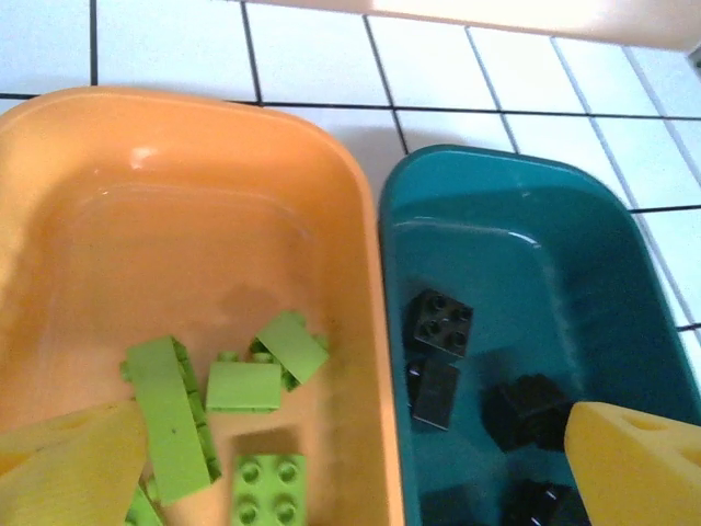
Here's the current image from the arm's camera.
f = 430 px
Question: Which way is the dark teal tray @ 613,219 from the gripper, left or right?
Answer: right

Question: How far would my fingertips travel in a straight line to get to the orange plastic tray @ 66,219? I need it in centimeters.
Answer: 19.7cm

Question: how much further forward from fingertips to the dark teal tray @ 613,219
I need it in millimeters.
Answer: 176mm

